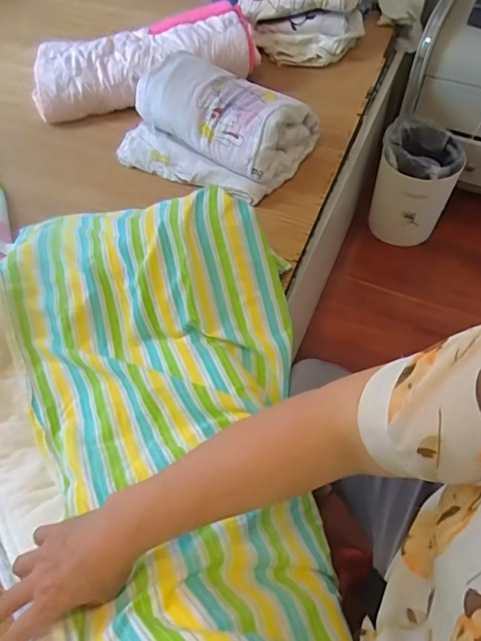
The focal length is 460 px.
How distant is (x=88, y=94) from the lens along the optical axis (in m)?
1.060

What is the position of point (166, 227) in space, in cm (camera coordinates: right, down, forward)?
(-11.4, -14.3, 71.1)

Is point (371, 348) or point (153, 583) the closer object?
point (153, 583)

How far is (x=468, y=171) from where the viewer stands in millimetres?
1335

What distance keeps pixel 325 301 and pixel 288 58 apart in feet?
2.121

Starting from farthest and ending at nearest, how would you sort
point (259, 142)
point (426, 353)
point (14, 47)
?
point (14, 47), point (259, 142), point (426, 353)

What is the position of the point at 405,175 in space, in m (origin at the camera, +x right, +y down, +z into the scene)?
(0.423, -0.372, 1.184)

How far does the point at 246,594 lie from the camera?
0.399 m

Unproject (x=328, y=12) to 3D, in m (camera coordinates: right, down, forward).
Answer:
(0.220, -0.771, 1.164)

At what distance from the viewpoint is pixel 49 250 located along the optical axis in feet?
2.461

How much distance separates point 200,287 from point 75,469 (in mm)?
302

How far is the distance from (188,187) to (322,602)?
78.7 centimetres

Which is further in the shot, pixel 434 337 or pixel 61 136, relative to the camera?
pixel 434 337

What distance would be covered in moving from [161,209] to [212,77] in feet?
1.301

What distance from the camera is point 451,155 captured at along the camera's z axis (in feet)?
4.259

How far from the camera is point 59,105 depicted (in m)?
1.061

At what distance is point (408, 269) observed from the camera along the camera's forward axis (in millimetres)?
1384

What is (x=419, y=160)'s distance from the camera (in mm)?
1154

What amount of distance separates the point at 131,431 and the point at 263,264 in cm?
31.8

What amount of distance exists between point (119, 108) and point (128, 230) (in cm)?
51.2

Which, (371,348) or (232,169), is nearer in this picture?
(232,169)

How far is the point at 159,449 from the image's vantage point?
0.559 m

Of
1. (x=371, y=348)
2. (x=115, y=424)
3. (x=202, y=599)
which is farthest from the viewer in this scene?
(x=371, y=348)
